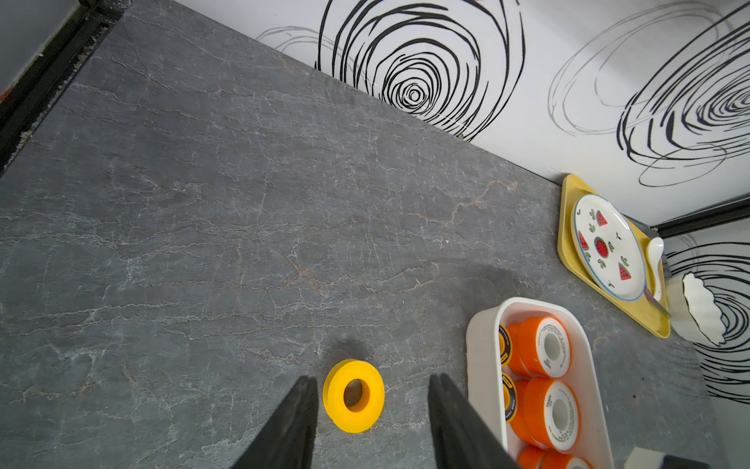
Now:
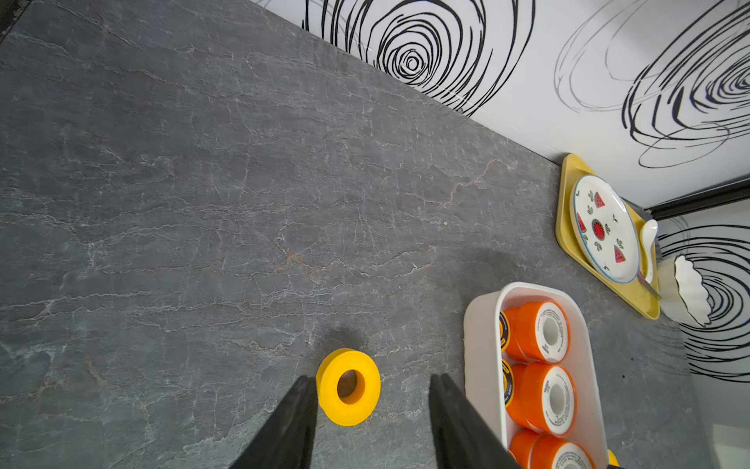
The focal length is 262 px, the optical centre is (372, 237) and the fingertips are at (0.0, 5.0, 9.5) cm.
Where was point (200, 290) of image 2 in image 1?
[221, 302]
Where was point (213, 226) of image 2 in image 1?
[233, 244]
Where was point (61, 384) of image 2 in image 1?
[100, 384]
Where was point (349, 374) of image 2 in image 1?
[355, 384]
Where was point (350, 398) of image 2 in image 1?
[356, 406]
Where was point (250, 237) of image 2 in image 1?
[266, 254]
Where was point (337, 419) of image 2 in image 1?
[343, 426]
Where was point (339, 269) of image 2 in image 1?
[346, 284]
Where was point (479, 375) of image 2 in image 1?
[480, 388]
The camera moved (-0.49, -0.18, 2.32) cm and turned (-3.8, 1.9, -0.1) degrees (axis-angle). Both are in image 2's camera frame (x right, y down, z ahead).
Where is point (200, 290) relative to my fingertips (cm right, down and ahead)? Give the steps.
Match in image 1: (221, 302)
Lens distortion: small
Corrected for the turn = (221, 302) rotated by (3.8, -1.9, 0.1) degrees = (211, 285)
Parallax in x = 211 - 200 = 11 px
Pixels from centre = 211 - 372 = -161 px
Depth = (focal length * move right - pixels from centre * move ahead) / parallax = (262 * (-0.49) - (-161) * 2.32) / 11 = (-128.38 - (-373.52)) / 11 = 245.14 / 11 = 22.3 cm
Right of the camera ~ -14.6 cm
Down from the camera ~ 4.3 cm
From the fingertips = (right, down, depth) - fingertips = (-14.6, 4.3, 22.3) - (0.0, 5.0, 9.5) = (-14.6, -0.7, 12.8) cm
Would closing now pinch that exact spot? no
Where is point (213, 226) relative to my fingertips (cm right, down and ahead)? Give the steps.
Match in image 1: (233, 244)
Lens distortion: small
Corrected for the turn = (233, 244) rotated by (3.8, -1.9, 0.1) degrees = (222, 226)
Parallax in x = 222 - 213 = 9 px, too small to triangulate
Depth by eye ~ 24.7 cm
Right of the camera = (x - centre x) * depth / focal length = (213 - 372) * 24.7 / 262 = -15.0 cm
Down from the camera = (y - centre y) * depth / focal length = (226 - 237) * 24.7 / 262 = -1.0 cm
From the fingertips = (right, down, depth) - fingertips = (-15.0, -1.0, 24.7) - (0.0, 5.0, 9.5) = (-15.0, -6.0, 15.2) cm
Would closing now pinch that exact spot? no
